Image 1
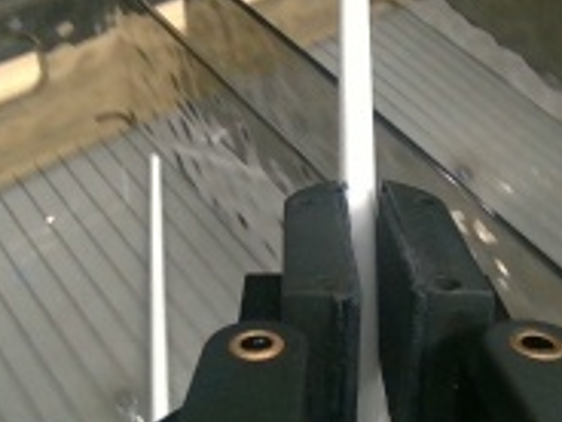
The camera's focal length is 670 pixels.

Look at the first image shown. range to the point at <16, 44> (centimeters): 25.7
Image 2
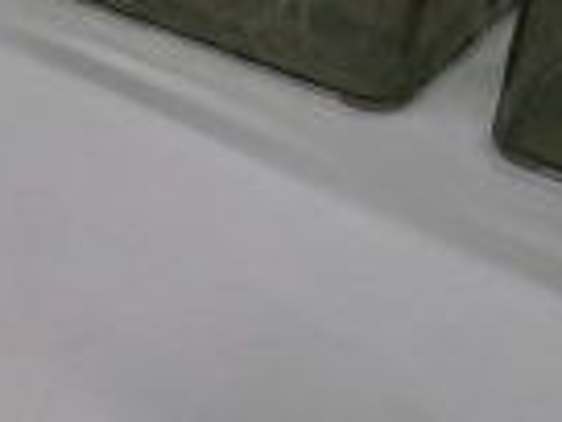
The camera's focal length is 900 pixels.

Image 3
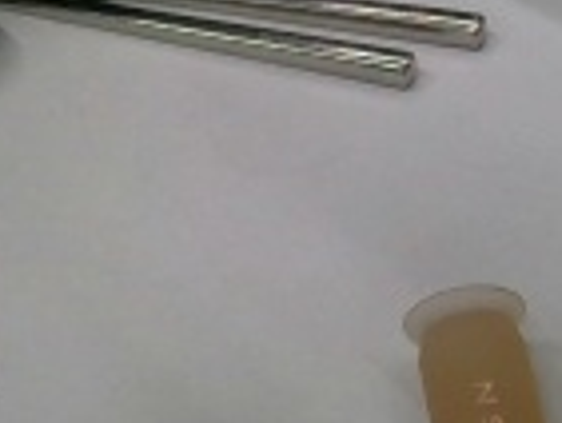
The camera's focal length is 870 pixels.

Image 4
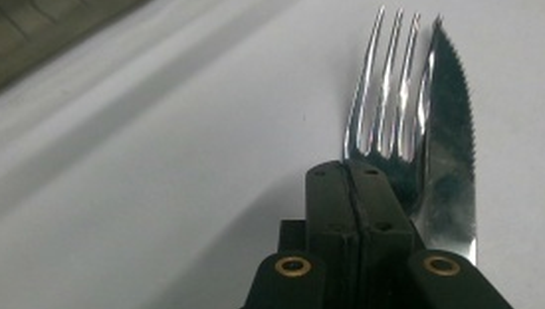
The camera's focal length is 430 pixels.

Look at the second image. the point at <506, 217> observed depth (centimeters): 21.3
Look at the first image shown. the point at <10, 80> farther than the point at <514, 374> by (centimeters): 20.2
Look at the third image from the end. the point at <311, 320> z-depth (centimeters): 19.0
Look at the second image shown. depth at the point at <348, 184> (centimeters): 22.2
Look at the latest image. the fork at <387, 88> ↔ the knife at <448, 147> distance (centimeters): 2.8
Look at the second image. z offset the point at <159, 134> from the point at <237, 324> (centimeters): 4.9
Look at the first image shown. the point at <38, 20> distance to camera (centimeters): 25.7
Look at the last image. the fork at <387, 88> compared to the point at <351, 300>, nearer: point at <351, 300>
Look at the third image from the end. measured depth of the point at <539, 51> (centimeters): 20.9
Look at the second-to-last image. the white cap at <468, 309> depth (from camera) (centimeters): 15.5
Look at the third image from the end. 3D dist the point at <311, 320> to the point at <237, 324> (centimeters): 1.5
